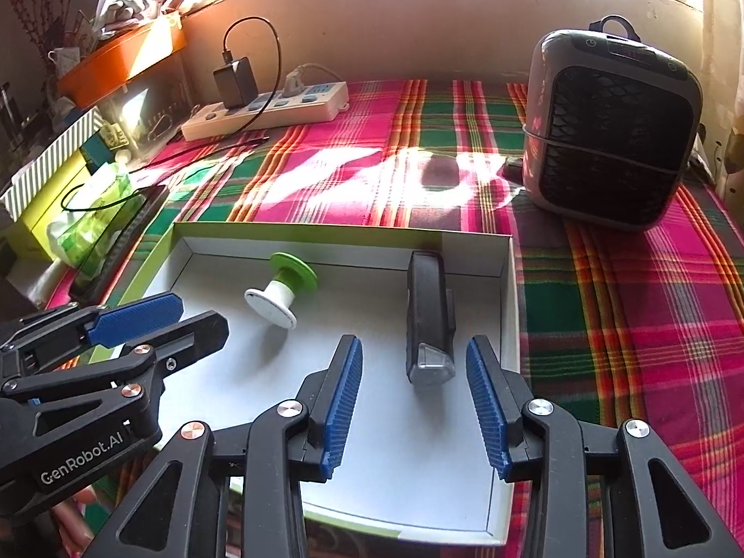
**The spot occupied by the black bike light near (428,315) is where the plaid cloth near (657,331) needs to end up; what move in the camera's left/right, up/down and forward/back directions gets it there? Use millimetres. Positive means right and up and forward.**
(-143, 18, -7)

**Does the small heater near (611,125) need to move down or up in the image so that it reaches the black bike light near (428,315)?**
down

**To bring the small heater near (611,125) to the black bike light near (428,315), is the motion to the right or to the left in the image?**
left

